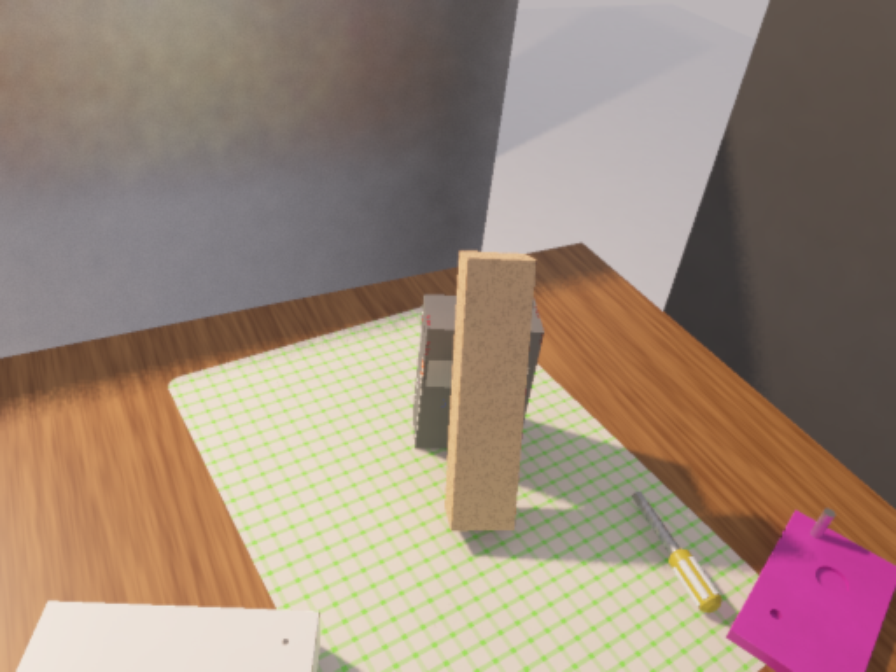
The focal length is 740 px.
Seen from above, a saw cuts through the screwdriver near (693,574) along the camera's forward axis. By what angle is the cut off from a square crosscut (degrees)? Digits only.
70
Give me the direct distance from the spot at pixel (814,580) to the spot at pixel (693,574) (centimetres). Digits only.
9
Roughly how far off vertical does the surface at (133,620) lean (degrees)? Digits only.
90
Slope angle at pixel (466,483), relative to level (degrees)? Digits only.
65
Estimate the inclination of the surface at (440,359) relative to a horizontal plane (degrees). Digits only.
90
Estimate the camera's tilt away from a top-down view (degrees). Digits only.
52
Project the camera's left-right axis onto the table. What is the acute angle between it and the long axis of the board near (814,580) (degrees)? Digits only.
51
